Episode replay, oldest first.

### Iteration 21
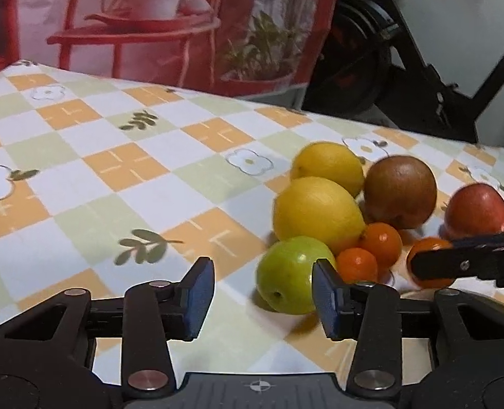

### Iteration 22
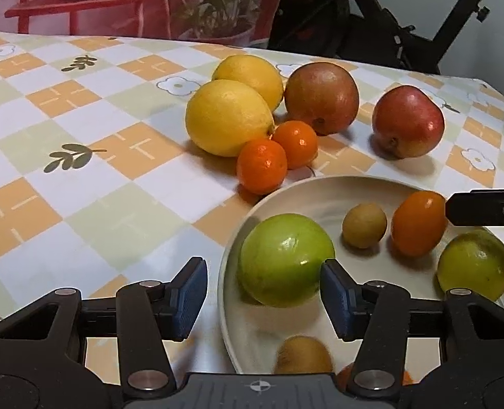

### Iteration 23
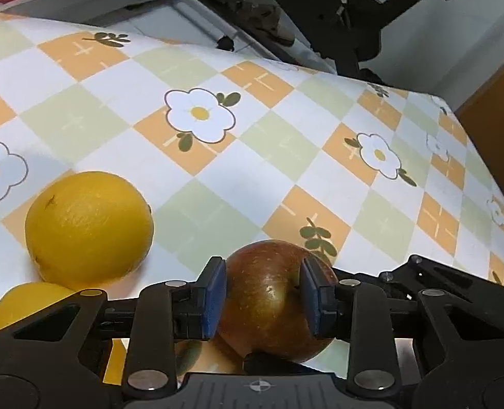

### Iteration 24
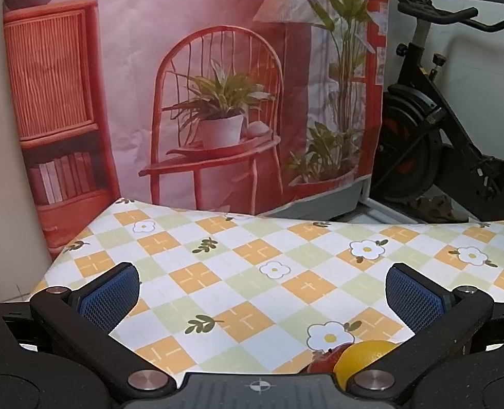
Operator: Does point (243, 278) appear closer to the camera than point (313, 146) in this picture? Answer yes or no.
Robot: yes
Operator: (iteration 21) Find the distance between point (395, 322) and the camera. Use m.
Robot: 0.084 m from the camera.
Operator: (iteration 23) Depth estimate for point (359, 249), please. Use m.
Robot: That's 0.282 m.
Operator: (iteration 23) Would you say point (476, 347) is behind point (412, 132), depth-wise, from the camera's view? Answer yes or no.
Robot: no
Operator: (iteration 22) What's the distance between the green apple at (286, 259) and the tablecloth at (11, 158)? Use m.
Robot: Straight line: 0.219 m.
